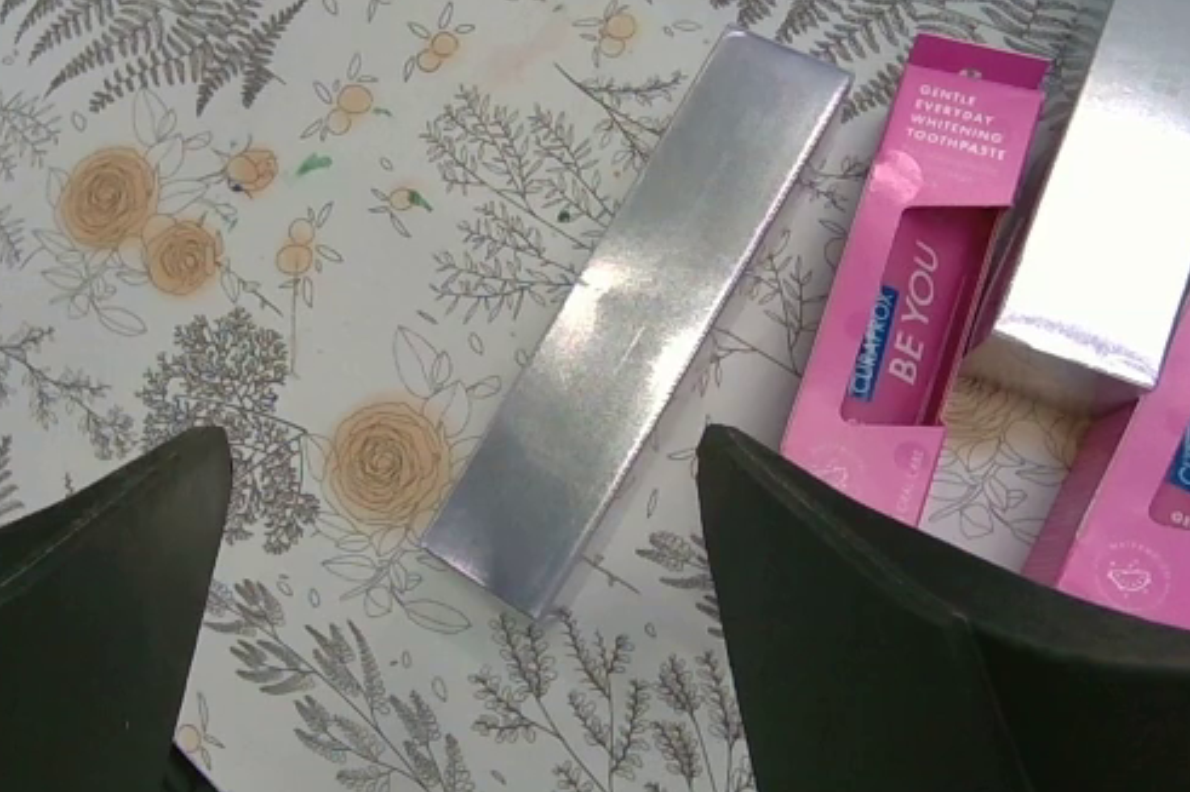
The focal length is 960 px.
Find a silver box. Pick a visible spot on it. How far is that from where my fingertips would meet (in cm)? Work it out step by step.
Where the fingertips would meet: pixel (459, 448), depth ≈ 14.9 cm
Silver box: pixel (524, 509), depth ≈ 24.3 cm
Forward = object depth - fingertip depth = 24.3 - 14.9 = 9.4 cm
Right of the fingertips ≈ 1.6 cm
Down from the fingertips ≈ 2.8 cm
Total distance = √(forward² + right² + down²) = √(9.4² + 1.6² + 2.8²) = 9.9 cm
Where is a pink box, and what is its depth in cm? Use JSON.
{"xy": [864, 429], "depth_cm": 24.1}
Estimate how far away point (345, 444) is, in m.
0.304
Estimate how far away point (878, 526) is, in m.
0.099
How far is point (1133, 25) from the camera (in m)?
0.242
